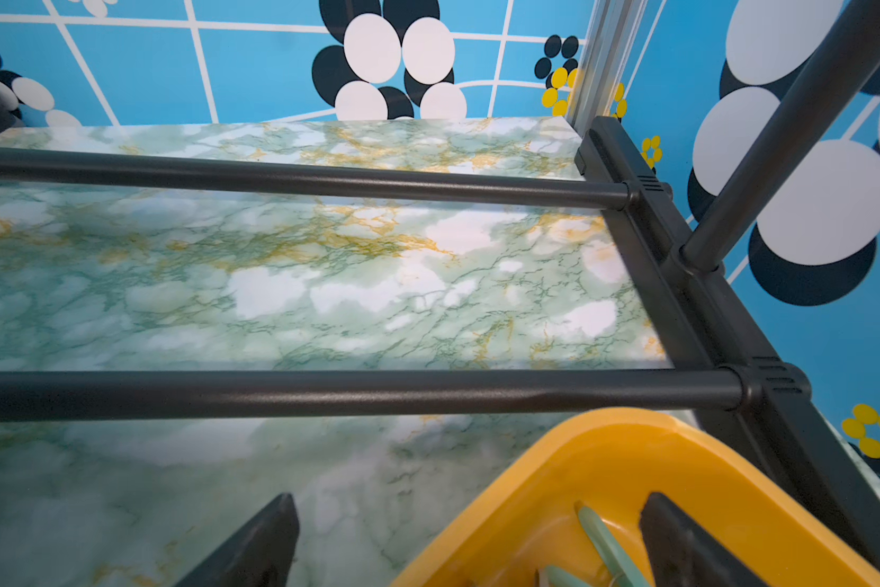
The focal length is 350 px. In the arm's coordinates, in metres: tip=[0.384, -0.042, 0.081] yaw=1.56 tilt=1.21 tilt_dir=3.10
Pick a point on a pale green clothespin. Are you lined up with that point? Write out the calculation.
Pale green clothespin: at (614, 572)
Where the gripper would land, going straight down: (475, 523)
Gap right in the image ≈ 0.065 m
Gap up in the image ≈ -0.001 m
Image right, in the arm's axes = (cos(yaw), sin(yaw)) = (cos(1.56), sin(1.56)) = (0.011, 1.000)
Image up, in the arm's axes = (-sin(yaw), cos(yaw)) = (-1.000, 0.011)
Move = gap right * image right + gap up * image up = 0.065 * (0.011, 1.000) + (-0.001) * (-1.000, 0.011) = (0.002, 0.065) m
New position = tip + move = (0.384, -0.042) + (0.002, 0.065) = (0.386, 0.023) m
Length of the move = sqrt(0.002^2 + 0.065^2) = 0.065 m
Lined up (within 0.02 m)? 0.065 >= 0.02, so no
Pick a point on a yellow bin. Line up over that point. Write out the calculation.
Yellow bin: at (619, 445)
Where the gripper would land, going straight down: (475, 523)
Gap right in the image ≈ 0.056 m
Gap up in the image ≈ 0.030 m
Image right, in the arm's axes = (cos(yaw), sin(yaw)) = (cos(1.56), sin(1.56)) = (0.011, 1.000)
Image up, in the arm's axes = (-sin(yaw), cos(yaw)) = (-1.000, 0.011)
Move = gap right * image right + gap up * image up = 0.056 * (0.011, 1.000) + 0.030 * (-1.000, 0.011) = (-0.029, 0.056) m
New position = tip + move = (0.384, -0.042) + (-0.029, 0.056) = (0.355, 0.014) m
Length of the move = sqrt((-0.029)^2 + 0.056^2) = 0.063 m
Lined up already (within 0.02 m)? 0.063 >= 0.02, so no
